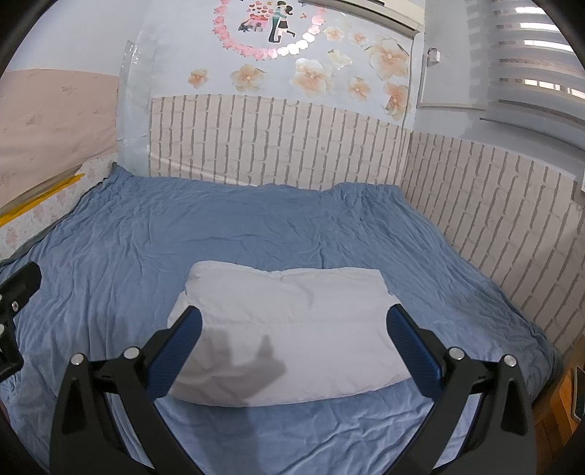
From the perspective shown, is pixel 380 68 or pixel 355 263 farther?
pixel 380 68

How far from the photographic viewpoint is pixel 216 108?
44.12 inches

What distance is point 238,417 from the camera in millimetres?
304

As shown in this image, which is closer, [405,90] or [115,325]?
[115,325]

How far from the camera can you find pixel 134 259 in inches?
24.25

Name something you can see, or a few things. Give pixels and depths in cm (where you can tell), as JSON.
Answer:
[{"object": "white padded garment", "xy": [292, 329]}, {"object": "blue bedsheet", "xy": [219, 227], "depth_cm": 89.9}]

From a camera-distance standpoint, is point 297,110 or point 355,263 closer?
point 355,263

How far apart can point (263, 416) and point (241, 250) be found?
55.9cm

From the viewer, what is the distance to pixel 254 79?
41.15 inches

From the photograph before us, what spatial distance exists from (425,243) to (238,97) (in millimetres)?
1319

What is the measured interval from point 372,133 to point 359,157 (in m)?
0.190

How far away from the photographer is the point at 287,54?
0.969 metres

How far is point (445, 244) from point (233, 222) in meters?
1.093

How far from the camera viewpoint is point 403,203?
4.286ft

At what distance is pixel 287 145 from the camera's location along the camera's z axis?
4.274 ft

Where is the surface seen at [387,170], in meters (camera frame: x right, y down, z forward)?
(0.680, -0.502, 1.474)

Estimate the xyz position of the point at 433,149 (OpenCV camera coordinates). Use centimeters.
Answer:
(89.8, -58.0, 114.7)

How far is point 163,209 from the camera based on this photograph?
3.093ft
